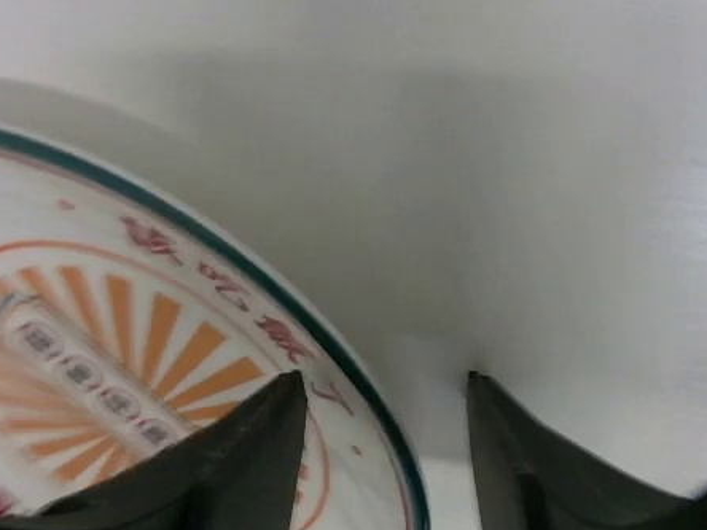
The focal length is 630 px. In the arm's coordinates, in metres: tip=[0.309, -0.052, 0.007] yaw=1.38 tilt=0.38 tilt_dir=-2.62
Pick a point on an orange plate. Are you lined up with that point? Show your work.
Orange plate: at (104, 354)
Spot straight below the gripper: (383, 383)
Offset right in the image ≈ -0.065 m
Offset up in the image ≈ 0.008 m
Image right, in the arm's axes = (cos(yaw), sin(yaw)) = (cos(1.38), sin(1.38)) = (0.190, 0.982)
Image up, in the arm's axes = (-sin(yaw), cos(yaw)) = (-0.982, 0.190)
Move = offset right × image right + offset up × image up = -0.065 × (0.190, 0.982) + 0.008 × (-0.982, 0.190) = (-0.020, -0.062) m
Target = tip + move = (0.309, -0.052) + (-0.020, -0.062) = (0.289, -0.114) m
Length of the move = √((-0.020)² + (-0.062)²) = 0.065 m
Lined up (within 0.02 m)? 0.065 ≥ 0.02, so no
